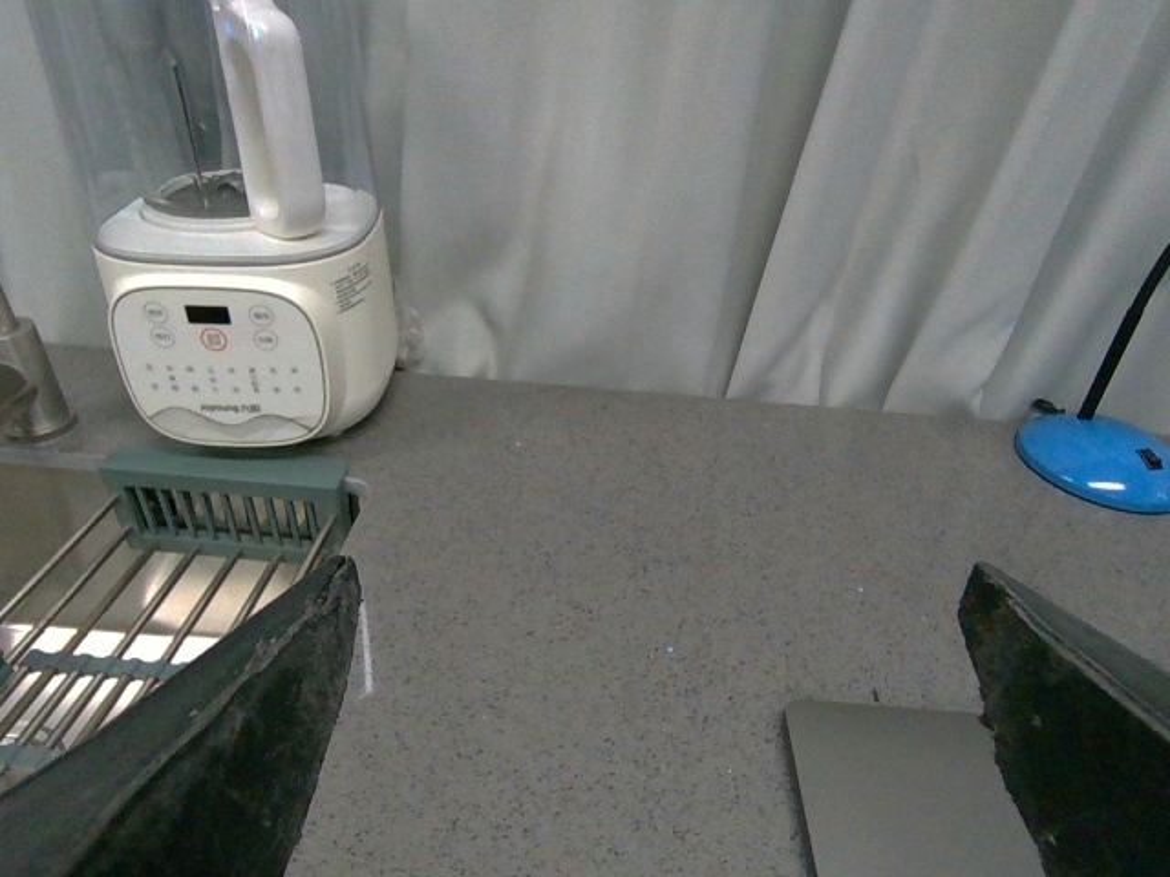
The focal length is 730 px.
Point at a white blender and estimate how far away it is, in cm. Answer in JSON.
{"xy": [247, 274], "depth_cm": 50.0}
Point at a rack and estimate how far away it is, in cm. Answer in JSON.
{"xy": [138, 592], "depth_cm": 56.4}
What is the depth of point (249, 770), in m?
0.07
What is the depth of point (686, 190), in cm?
60.6
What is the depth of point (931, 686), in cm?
44.2
